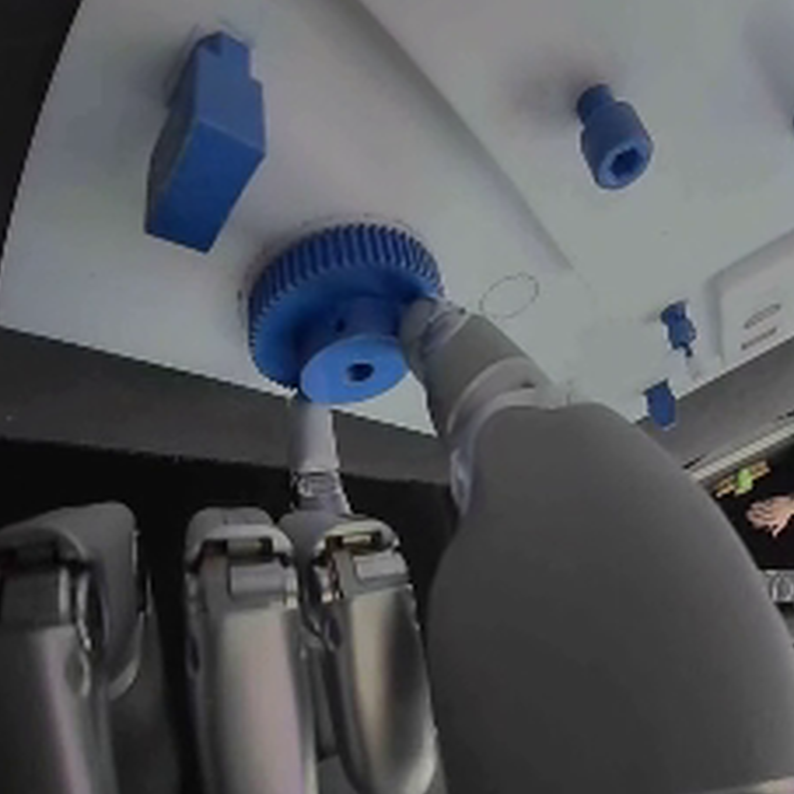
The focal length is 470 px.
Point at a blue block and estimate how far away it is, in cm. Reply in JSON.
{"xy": [208, 138], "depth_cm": 5.6}
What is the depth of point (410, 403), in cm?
21.3
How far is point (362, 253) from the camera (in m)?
0.11
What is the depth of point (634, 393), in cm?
30.0
